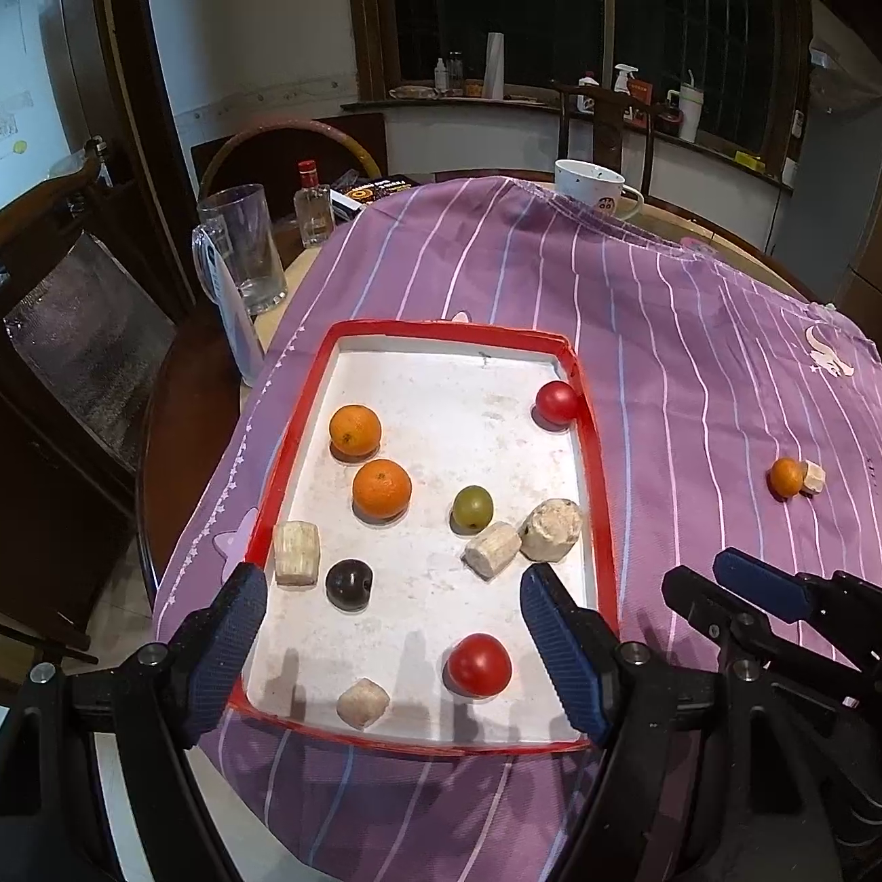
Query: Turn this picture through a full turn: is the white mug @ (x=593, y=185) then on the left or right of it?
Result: Right.
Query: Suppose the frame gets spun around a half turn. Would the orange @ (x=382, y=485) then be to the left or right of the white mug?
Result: Right.
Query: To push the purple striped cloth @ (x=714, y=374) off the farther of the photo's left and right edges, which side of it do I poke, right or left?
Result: Right.
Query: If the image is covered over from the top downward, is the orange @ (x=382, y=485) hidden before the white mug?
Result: No.
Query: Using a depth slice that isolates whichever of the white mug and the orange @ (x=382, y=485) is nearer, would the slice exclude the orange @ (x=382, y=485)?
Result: No.
